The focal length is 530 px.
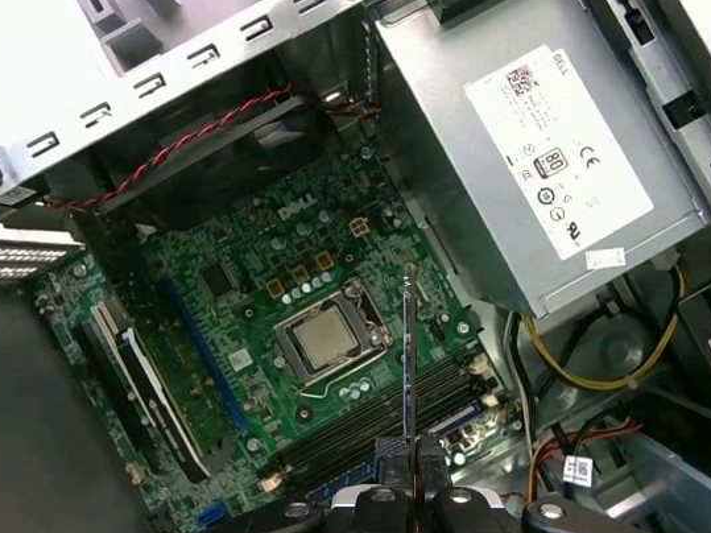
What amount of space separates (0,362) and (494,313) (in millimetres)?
299

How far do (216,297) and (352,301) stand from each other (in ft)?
0.292

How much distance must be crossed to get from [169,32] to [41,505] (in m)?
0.296

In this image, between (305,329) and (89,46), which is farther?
(89,46)

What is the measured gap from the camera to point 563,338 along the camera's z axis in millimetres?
349

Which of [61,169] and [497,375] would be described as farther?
[497,375]

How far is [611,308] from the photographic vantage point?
344mm

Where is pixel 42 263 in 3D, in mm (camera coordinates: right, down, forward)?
(-196, -2, 335)

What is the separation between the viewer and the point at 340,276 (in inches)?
13.55

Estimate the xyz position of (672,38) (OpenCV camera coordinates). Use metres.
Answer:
(0.119, -0.086, 0.188)

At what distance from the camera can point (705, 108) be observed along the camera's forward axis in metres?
0.188

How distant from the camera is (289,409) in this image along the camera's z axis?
345 millimetres

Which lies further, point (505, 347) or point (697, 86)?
point (505, 347)

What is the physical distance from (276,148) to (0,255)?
0.163m

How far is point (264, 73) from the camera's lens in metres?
0.206

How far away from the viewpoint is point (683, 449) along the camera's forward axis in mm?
263

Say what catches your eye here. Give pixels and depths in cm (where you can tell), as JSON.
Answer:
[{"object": "ram", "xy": [410, 356]}, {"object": "grey power supply", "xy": [541, 156], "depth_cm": 20.1}]

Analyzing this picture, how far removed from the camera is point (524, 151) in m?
0.201
